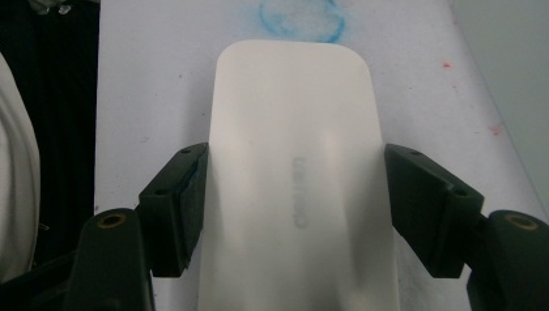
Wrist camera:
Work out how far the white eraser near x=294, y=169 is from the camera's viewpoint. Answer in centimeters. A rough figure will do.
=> The white eraser near x=294, y=169 is at a depth of 9 centimeters.
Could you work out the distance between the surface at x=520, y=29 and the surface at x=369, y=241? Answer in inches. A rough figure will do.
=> The direct distance between the surface at x=520, y=29 and the surface at x=369, y=241 works out to 6 inches.
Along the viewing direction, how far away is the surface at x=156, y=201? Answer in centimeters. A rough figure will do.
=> From where the picture was taken, the surface at x=156, y=201 is about 7 centimeters away.
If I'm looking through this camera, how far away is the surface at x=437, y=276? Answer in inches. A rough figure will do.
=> The range from the camera to the surface at x=437, y=276 is 3 inches.
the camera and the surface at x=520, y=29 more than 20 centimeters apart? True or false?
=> false
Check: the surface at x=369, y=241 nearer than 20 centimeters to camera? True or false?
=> true
